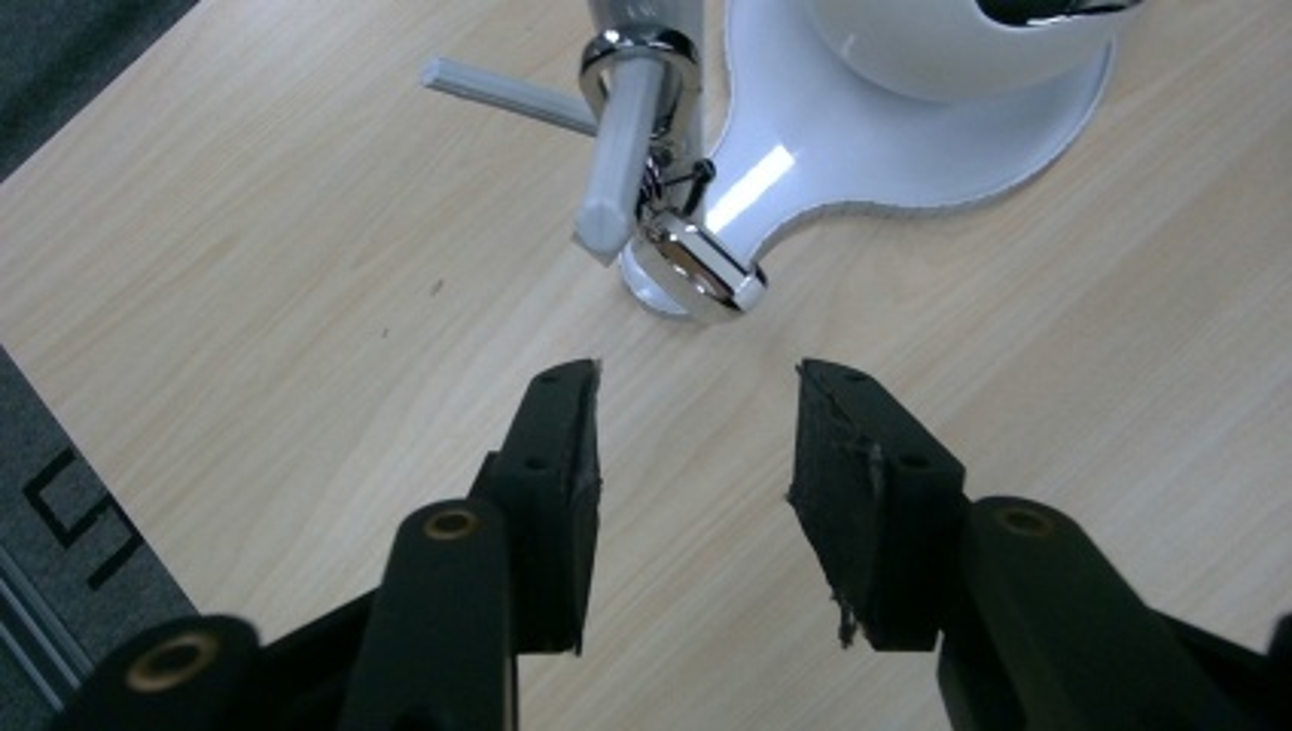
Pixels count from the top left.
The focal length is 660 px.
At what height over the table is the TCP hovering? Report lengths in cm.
The drop is 18.9 cm.
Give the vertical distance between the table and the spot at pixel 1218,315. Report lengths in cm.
It's 0.0 cm up.
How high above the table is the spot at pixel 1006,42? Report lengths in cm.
Its height is 8.0 cm.
